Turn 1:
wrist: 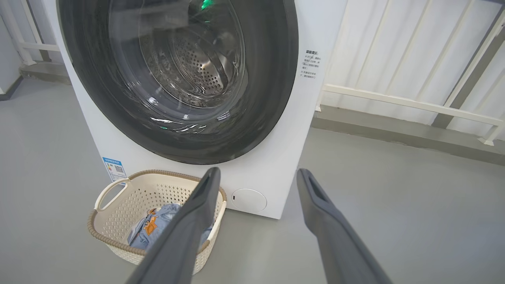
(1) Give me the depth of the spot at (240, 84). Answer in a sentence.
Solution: The spot at (240, 84) is at a depth of 15.4 inches.
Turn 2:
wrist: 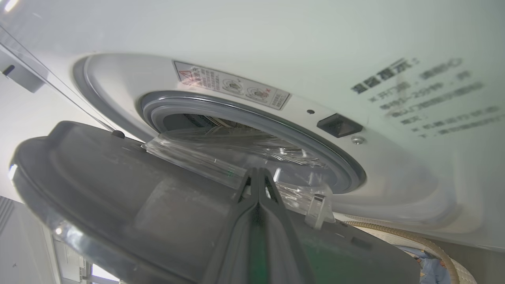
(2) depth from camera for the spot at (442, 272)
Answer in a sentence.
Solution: The image puts the spot at (442, 272) at a depth of 13.0 inches.
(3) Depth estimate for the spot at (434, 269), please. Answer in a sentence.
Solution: Relative to the camera, the spot at (434, 269) sits at a depth of 13.3 inches.
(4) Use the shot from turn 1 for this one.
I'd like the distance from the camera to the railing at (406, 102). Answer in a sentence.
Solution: The distance between the lens and the railing at (406, 102) is 43.8 inches.
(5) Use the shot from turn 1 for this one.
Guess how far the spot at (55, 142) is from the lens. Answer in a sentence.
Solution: The scene depth at the spot at (55, 142) is 32.0 inches.
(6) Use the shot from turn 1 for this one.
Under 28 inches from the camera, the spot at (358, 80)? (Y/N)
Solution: N
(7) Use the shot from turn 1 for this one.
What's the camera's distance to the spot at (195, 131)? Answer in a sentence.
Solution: From the lens, the spot at (195, 131) is about 16.9 inches away.
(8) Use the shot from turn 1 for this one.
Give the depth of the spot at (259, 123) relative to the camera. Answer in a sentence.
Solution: The image puts the spot at (259, 123) at a depth of 14.7 inches.
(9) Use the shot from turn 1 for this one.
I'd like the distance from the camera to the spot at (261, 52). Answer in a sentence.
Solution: The spot at (261, 52) sits 12.6 inches from the camera.
